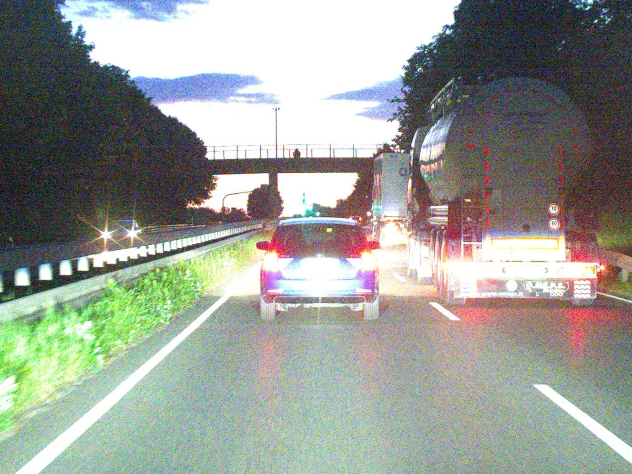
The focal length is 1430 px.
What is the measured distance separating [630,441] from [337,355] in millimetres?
5992

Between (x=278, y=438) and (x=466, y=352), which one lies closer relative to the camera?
(x=278, y=438)

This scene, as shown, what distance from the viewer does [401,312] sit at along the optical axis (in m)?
21.5

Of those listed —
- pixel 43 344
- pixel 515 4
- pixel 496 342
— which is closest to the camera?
pixel 43 344

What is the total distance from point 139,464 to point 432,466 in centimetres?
177

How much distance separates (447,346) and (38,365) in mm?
6253

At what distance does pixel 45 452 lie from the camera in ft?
29.8

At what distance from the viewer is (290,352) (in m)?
15.6

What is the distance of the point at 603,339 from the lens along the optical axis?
17453mm

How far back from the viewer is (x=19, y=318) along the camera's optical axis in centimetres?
1285

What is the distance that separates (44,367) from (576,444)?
429 cm

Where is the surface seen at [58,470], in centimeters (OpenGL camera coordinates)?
(-153, -137, -853)

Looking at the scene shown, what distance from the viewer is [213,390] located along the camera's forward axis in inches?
490

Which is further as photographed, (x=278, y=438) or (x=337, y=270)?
(x=337, y=270)

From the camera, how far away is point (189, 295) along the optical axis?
22.1 m

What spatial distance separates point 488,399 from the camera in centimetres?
1184

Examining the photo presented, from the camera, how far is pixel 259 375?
13.4 m

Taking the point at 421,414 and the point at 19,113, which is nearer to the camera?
the point at 421,414

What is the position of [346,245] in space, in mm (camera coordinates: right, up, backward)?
(401, -113, -18770)

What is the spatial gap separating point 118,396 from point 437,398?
265 centimetres

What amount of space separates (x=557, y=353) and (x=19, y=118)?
52417 millimetres

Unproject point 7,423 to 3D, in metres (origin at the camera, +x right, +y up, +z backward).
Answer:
(-2.06, -1.23, -9.59)

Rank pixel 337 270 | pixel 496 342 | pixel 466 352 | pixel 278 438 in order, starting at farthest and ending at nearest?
pixel 337 270 → pixel 496 342 → pixel 466 352 → pixel 278 438
